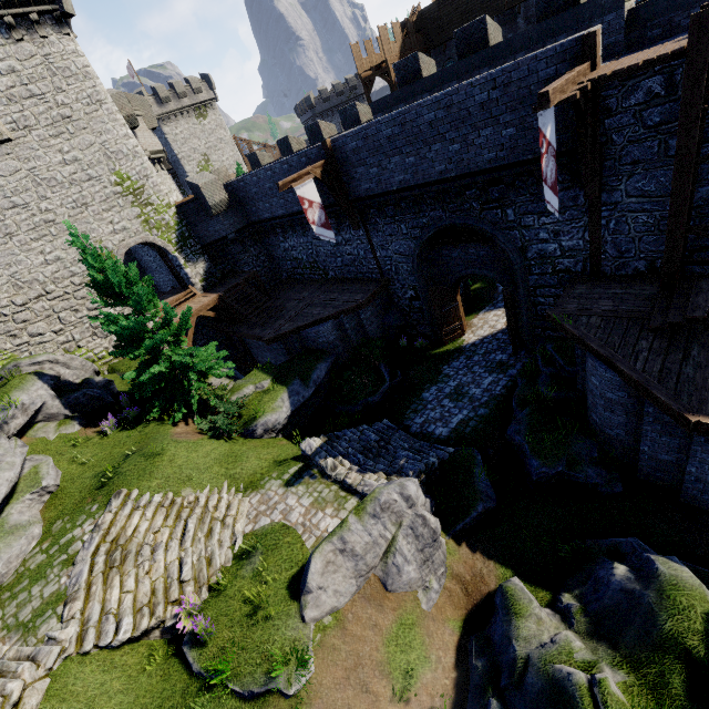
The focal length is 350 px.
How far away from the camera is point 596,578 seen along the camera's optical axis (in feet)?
26.3

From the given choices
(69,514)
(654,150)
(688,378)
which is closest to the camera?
(688,378)

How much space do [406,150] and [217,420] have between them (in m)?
12.6

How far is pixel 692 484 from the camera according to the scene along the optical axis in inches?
358

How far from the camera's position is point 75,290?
18.1 m

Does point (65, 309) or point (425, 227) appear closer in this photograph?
point (425, 227)

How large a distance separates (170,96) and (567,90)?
56.3m

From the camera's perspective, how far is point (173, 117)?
4847 centimetres

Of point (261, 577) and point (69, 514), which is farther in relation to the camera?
point (69, 514)

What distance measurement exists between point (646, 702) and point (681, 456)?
20.4ft

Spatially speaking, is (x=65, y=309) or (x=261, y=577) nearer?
(x=261, y=577)

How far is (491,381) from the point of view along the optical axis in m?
15.6

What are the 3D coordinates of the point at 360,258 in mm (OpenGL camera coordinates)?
(335, 5271, -19500)

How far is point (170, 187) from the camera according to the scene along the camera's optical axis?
2580 cm

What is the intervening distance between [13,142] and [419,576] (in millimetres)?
23853

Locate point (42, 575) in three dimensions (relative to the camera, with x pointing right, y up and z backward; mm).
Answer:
(-8123, -5757, -9234)

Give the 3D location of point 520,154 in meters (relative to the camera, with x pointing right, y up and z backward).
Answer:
(5.29, 6.39, -11.32)

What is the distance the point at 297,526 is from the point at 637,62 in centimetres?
1382

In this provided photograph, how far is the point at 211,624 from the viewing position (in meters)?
8.15

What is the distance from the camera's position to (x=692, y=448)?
8484 mm

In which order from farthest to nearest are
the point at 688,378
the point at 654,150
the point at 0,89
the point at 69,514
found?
1. the point at 0,89
2. the point at 69,514
3. the point at 654,150
4. the point at 688,378

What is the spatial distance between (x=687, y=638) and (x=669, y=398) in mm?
4605

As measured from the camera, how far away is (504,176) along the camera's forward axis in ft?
39.7
